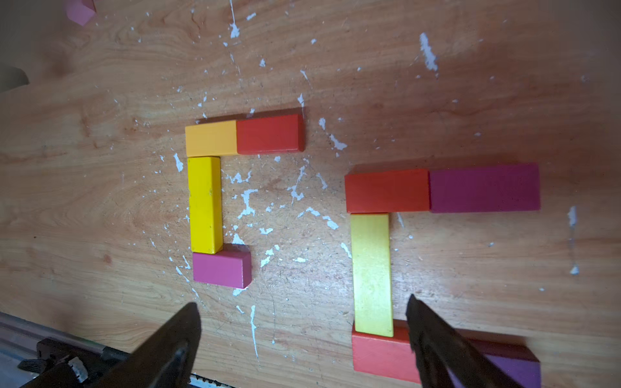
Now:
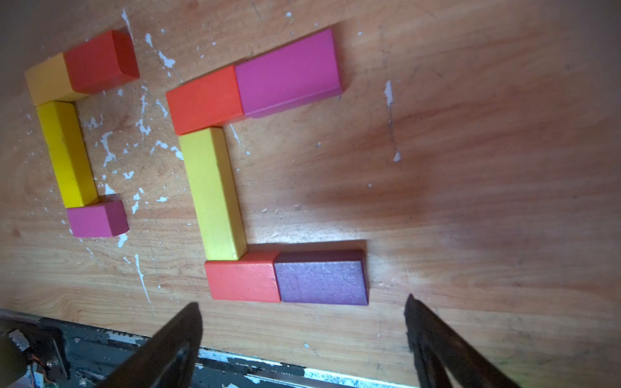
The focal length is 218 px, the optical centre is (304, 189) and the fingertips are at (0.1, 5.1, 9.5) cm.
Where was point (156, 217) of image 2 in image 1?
[288, 275]
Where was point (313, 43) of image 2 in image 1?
[518, 171]
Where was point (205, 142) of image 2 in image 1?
[380, 224]
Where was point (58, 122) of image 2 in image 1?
[210, 175]
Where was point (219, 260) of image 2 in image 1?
[371, 334]
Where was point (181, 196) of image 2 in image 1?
[324, 261]
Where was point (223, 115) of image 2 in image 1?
[407, 207]
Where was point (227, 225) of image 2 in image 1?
[387, 302]
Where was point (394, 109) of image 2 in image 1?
[576, 230]
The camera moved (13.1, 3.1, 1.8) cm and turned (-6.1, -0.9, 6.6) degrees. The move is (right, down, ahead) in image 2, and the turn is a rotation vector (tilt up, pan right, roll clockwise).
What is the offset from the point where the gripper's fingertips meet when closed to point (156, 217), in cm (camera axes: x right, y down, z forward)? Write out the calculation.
Match in image 1: (288, 275)
Lens distortion: small
With the camera's turn undone = (288, 275) rotated by (6.1, 0.9, -6.6) degrees = (300, 250)
Shift in x = 300 - 156 = 144 px
Pixels from centre = 300 - 304 = -4 px
Depth = (focal length * move right - pixels from centre * move ahead) / shift = (218 * 13.1 - (-4) * 1.8) / 144 = (2855.8 - (-7.2)) / 144 = 2863 / 144 = 19.9 cm
Right of the camera ≈ -13.5 cm
Down from the camera ≈ 2.4 cm
From the fingertips = (right, down, depth) - fingertips = (-13.5, 2.4, 19.9) - (0.1, 5.1, 9.5) = (-13.6, -2.7, 10.4) cm
Would closing now pinch that exact spot? no
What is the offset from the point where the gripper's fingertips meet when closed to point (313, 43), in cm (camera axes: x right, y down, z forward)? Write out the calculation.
Match in image 1: (518, 171)
Lens distortion: small
With the camera's turn undone = (518, 171) rotated by (6.1, 0.9, -6.6) degrees = (524, 121)
Shift in x = 524 - 313 = 211 px
Pixels from centre = 524 - 304 = 220 px
Depth = (focal length * move right - pixels from centre * move ahead) / shift = (218 * 13.1 - 220 * 1.8) / 211 = (2855.8 - 396) / 211 = 2459.8 / 211 = 11.7 cm
Right of the camera ≈ 0.5 cm
Down from the camera ≈ -7.3 cm
From the fingertips = (right, down, depth) - fingertips = (0.5, -7.3, 11.7) - (0.1, 5.1, 9.5) = (0.4, -12.4, 2.2) cm
Would closing now pinch that exact spot? no
